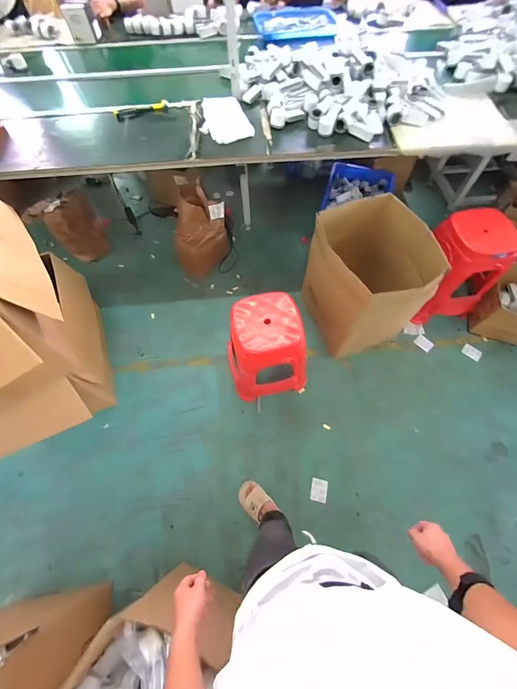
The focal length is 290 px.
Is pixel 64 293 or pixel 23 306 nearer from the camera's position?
pixel 23 306

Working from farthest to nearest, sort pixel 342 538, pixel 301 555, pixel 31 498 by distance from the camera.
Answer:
pixel 31 498 → pixel 342 538 → pixel 301 555

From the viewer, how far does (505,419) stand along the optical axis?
145.7 cm

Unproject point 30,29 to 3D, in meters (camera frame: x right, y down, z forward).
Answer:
(-1.328, -1.832, 1.691)

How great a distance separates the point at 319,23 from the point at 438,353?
200.4 cm

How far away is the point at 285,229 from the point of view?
200.6 cm

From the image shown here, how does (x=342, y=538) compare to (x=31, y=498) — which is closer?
(x=342, y=538)

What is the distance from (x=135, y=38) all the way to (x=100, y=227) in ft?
3.68

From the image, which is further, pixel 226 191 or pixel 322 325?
pixel 226 191

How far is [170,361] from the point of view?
1.87 meters

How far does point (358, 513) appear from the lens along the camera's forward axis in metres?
1.33

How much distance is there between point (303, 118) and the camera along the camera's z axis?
1.27 meters

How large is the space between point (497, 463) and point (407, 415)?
0.41 meters

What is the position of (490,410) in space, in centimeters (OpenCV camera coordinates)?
(118.4, 33.8, 148.4)

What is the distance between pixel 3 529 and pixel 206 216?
5.808 feet

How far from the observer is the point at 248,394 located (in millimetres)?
1453

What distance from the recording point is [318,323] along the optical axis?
5.108 feet

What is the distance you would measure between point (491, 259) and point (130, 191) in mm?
2309

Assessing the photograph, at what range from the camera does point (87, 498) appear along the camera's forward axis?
5.292 ft

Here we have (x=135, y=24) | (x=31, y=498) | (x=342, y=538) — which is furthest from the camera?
(x=135, y=24)

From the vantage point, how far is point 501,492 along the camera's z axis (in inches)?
51.08

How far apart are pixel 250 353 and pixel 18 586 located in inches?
49.20

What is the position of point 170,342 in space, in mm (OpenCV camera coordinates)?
(-564, -15, 1853)
